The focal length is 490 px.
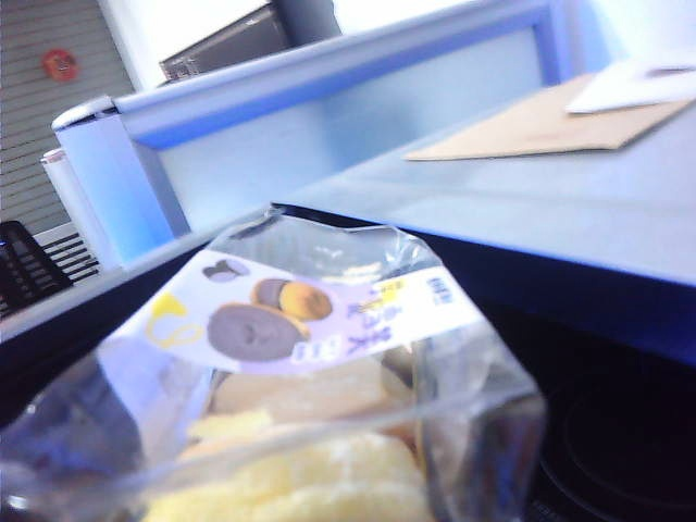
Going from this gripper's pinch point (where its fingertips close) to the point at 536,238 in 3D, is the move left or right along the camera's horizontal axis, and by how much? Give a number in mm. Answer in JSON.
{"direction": "right", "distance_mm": 68}

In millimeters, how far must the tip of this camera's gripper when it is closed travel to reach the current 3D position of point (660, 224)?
119

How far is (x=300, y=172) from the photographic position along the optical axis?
1.710 ft

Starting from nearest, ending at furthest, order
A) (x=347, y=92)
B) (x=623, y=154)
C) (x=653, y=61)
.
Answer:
(x=623, y=154)
(x=653, y=61)
(x=347, y=92)

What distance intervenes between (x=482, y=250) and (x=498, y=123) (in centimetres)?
21.1

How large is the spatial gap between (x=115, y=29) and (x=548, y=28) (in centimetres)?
241.2

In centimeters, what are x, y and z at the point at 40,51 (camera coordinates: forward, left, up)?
(232.2, 147.1, 97.5)

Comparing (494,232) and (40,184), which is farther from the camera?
(40,184)

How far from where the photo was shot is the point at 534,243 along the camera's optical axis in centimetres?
15.7

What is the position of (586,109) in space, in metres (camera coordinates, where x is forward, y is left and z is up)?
(0.304, -0.142, 0.092)

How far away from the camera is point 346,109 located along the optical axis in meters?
0.535

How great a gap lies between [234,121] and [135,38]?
2176 millimetres

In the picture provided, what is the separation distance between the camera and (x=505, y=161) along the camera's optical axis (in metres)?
0.259

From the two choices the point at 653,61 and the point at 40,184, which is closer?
the point at 653,61

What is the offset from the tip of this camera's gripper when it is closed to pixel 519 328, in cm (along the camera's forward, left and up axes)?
(8.9, -7.0, 1.1)

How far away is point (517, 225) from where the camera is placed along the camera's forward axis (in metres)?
0.174

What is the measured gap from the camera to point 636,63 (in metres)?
0.405

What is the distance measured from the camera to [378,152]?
0.568 metres

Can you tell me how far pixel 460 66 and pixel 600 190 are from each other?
47.3cm

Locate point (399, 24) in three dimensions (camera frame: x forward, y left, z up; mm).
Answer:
(540, -49, 256)

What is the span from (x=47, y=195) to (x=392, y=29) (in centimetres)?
240.9

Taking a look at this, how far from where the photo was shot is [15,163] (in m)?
2.325

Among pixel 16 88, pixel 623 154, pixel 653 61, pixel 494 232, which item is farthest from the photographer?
pixel 16 88

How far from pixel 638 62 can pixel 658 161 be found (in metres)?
0.273

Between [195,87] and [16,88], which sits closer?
[195,87]

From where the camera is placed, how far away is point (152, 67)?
88.37 inches
